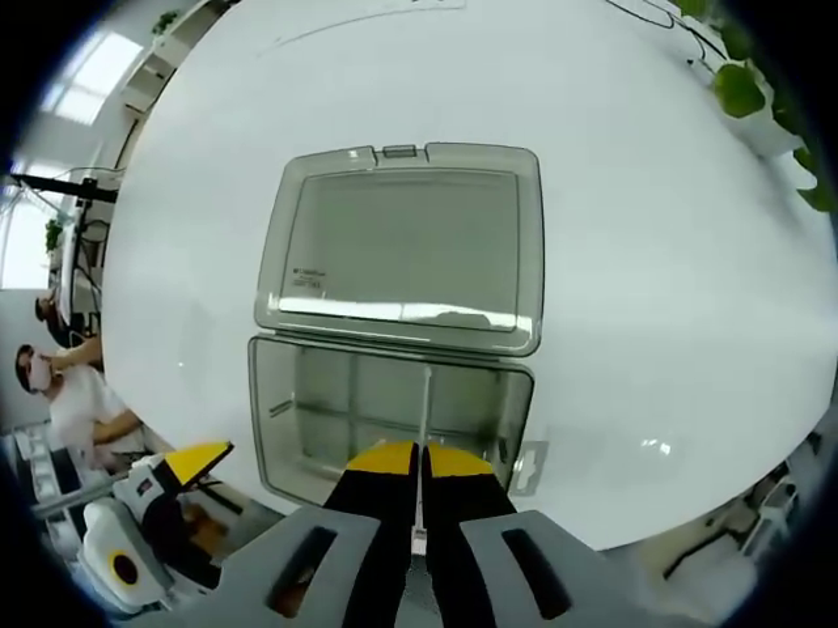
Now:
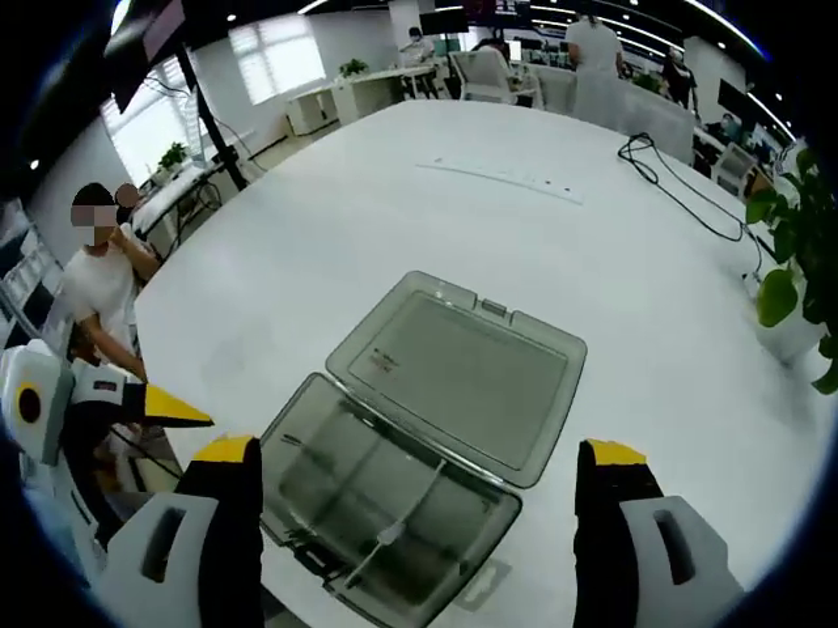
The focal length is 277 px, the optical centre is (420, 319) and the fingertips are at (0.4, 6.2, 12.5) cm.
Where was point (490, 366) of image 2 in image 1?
[426, 220]
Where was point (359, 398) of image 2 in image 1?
[308, 334]
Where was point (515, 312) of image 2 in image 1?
[427, 145]
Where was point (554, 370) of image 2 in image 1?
[506, 192]
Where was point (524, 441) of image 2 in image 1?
[506, 286]
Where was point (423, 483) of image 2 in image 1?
[421, 381]
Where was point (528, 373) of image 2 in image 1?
[475, 209]
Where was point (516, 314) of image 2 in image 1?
[430, 147]
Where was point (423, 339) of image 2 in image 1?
[337, 227]
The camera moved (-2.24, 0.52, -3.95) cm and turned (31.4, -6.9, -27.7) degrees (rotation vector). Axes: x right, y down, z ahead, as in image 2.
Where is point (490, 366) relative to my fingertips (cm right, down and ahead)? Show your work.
Same point in image 1: (426, 220)
Lens distortion: too large to triangulate
Depth ≈ 18.8 cm
Right of the camera ≈ 4.9 cm
Down from the camera ≈ 3.3 cm
From the fingertips = (right, down, depth) - fingertips = (4.9, 3.3, 18.8) - (0.4, 6.2, 12.5) = (4.5, -2.9, 6.3) cm
If I closed now, would that point be between the fingertips? no
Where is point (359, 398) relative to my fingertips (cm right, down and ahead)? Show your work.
Same point in image 1: (308, 334)
Lens distortion: small
With the camera's turn undone = (308, 334) rotated by (-31.4, 6.9, 27.7) degrees = (300, 440)
Shift in x = 300 - 359 = -59 px
Pixels from centre = 300 - 420 = -120 px
Depth = (focal length · move right - pixels from centre · move ahead) / shift = (277 · (-2.24) - (-120) · (-3.95)) / (-59) = (-620.48 - 474) / (-59) = -1094.48 / (-59) = 18.6 cm
Right of the camera ≈ -4.2 cm
Down from the camera ≈ 5.5 cm
From the fingertips = (right, down, depth) - fingertips = (-4.2, 5.5, 18.6) - (0.4, 6.2, 12.5) = (-4.6, -0.7, 6.1) cm
If I closed now, would that point be between the fingertips? no
